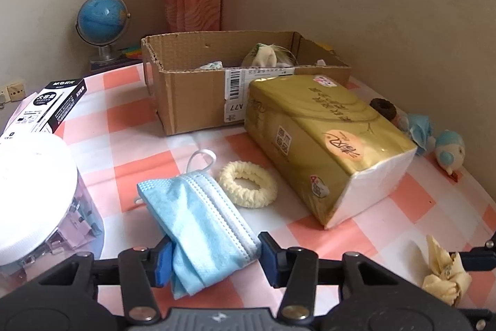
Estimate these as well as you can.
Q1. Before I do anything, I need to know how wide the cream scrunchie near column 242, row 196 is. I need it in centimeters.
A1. 4.7 cm

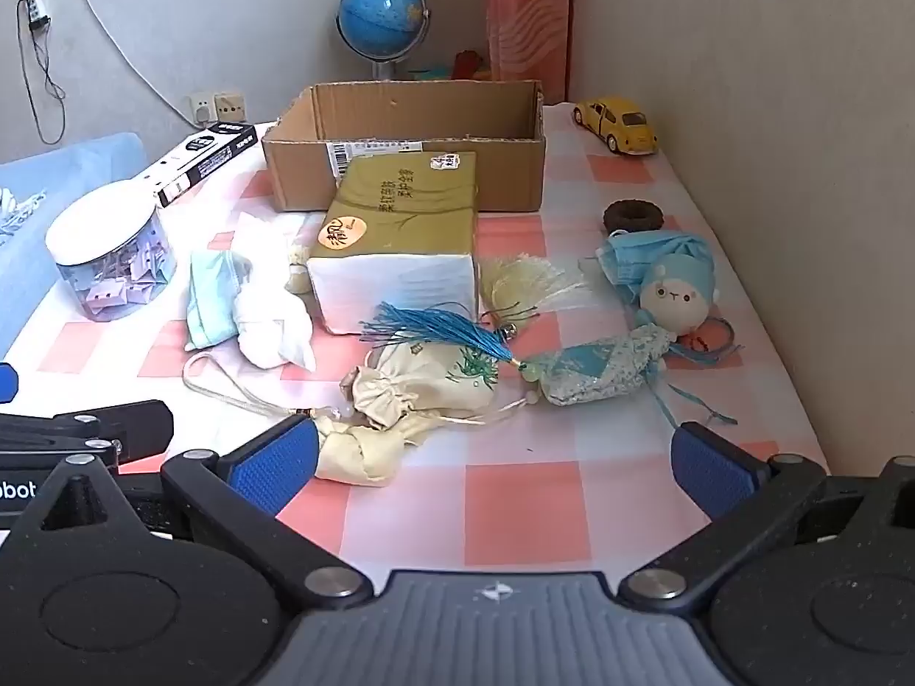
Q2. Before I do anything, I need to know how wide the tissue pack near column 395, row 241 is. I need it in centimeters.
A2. 9.3 cm

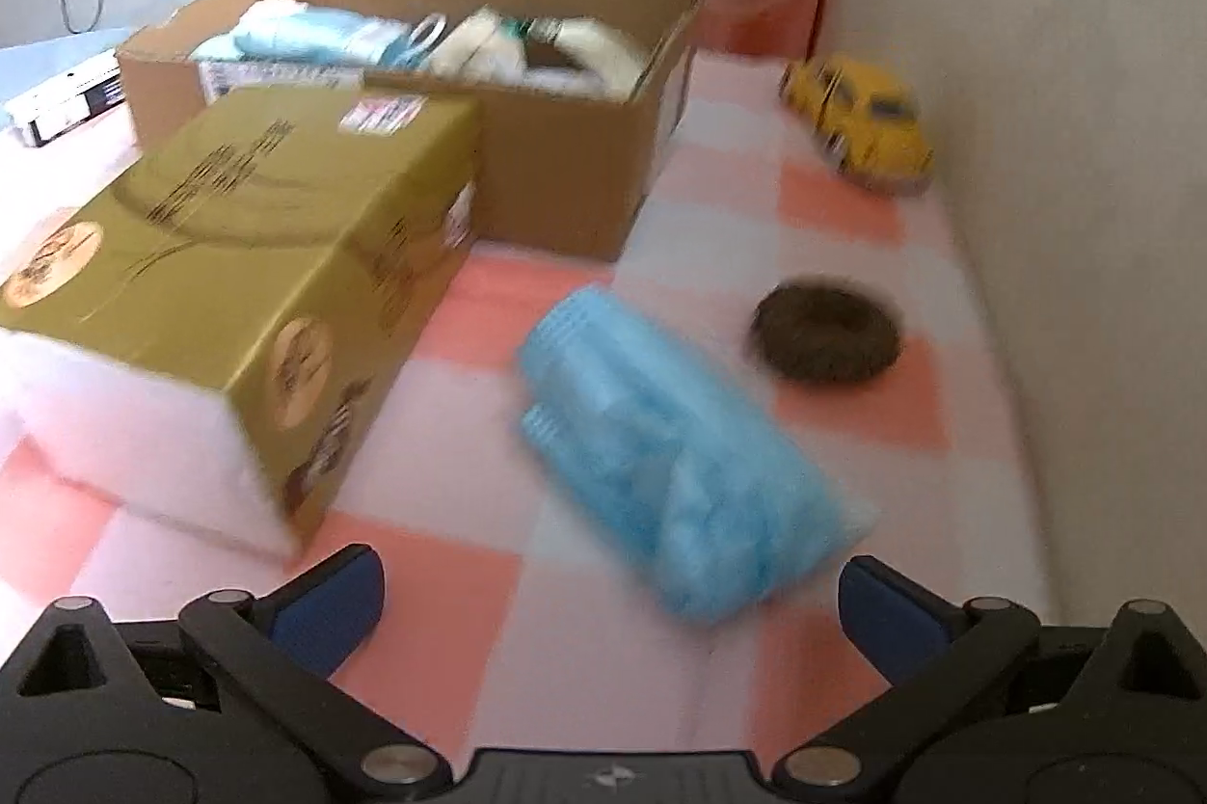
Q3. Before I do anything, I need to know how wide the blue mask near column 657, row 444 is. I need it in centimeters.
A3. 4.5 cm

